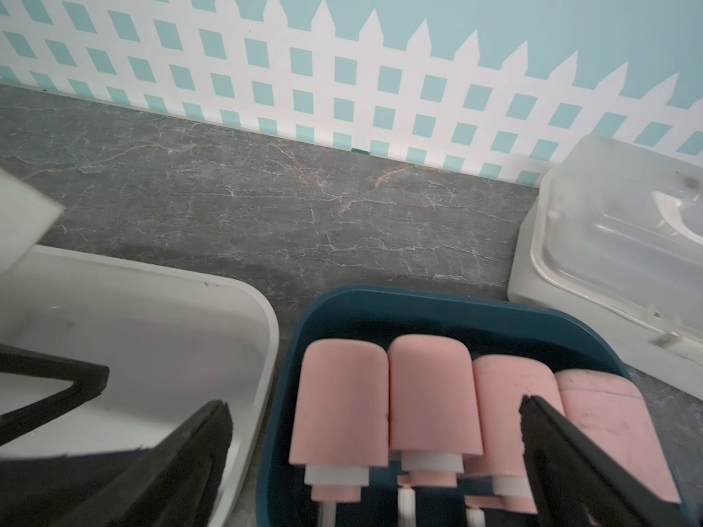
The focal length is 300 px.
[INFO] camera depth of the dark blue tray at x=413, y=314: 24.6 cm
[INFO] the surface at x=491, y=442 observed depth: 16.4 cm
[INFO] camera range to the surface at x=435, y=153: 44.8 cm
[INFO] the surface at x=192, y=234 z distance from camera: 33.2 cm
